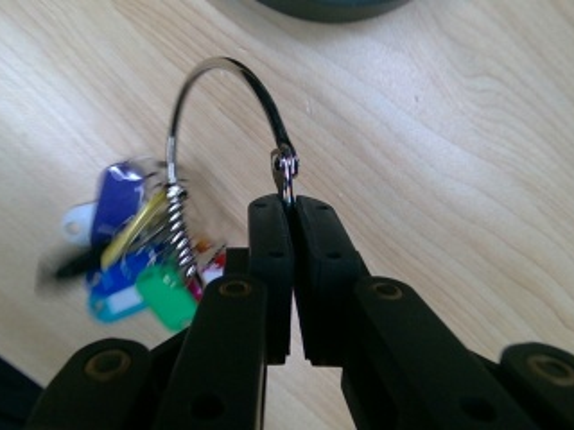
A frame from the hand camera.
Query: Need depth of the surface at 560,237 from the camera. (Unit: centimeters)
Result: Around 24.0 centimetres
Query: From where the camera sits, does the surface at 339,289 lie nearer than the surface at 321,74? Yes or no?
Result: Yes
Query: Is the surface at 504,85 nearer the camera than the surface at 452,348, or is it the reverse?
Result: The surface at 452,348
Query: what depth is the surface at 164,323 at
(Unit: centimeters)
Result: Around 21.1 centimetres
Query: How far off is the surface at 106,79 from whoever took this picture? (Unit: centimeters)
Result: Around 18.5 centimetres
